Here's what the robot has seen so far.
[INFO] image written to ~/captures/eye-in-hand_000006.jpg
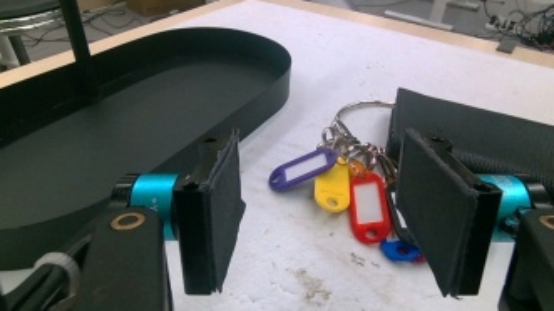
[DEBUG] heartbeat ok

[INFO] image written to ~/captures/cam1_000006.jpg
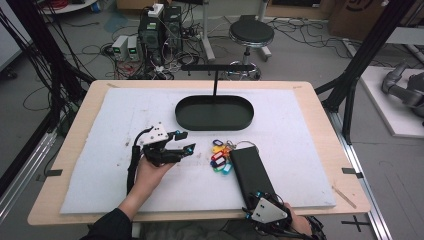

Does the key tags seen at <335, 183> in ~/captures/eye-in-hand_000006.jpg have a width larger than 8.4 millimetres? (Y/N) Y
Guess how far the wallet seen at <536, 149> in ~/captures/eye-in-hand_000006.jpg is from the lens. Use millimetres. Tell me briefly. The distance between the lens and the wallet seen at <536, 149> in ~/captures/eye-in-hand_000006.jpg is 244 millimetres.
